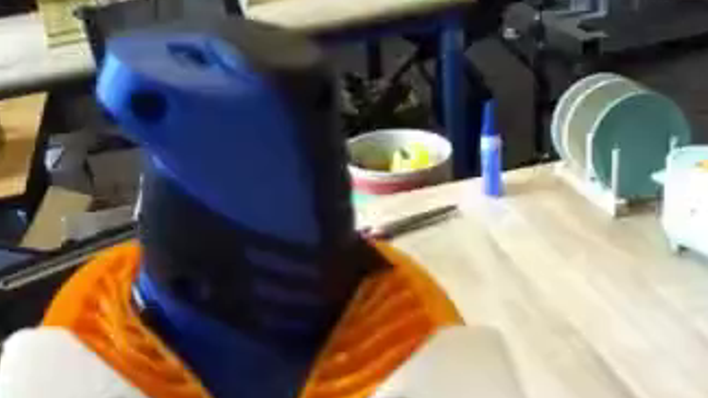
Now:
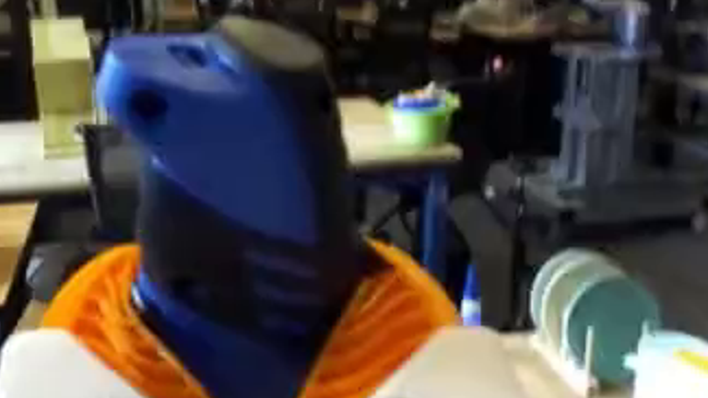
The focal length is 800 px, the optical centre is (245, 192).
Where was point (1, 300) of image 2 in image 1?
[20, 189]
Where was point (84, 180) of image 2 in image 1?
[90, 65]
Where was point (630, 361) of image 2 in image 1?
[658, 177]
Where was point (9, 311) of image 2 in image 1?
[30, 198]
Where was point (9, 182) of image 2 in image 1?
[16, 76]
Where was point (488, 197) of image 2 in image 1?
[507, 38]
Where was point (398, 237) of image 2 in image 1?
[417, 87]
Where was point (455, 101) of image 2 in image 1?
out of view
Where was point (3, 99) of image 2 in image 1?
out of view
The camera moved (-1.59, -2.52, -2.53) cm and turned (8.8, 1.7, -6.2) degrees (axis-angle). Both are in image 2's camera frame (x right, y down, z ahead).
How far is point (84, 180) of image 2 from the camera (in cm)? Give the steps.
Match in image 1: (90, 65)
Lens distortion: small
Without the rotation = (90, 65) rotated by (-8.8, -1.7, 6.2) degrees = (76, 171)
Parallax in y = 171 - 180 = -9 px, too small to triangulate
Depth ≈ 222.9 cm
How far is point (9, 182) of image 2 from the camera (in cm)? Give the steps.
Match in image 1: (16, 76)
Lens distortion: small
Without the rotation = (16, 76) rotated by (-8.8, -1.7, 6.2) degrees = (0, 174)
Parallax in x = 0 - 9 = -9 px, too small to triangulate
Depth ≈ 221.6 cm
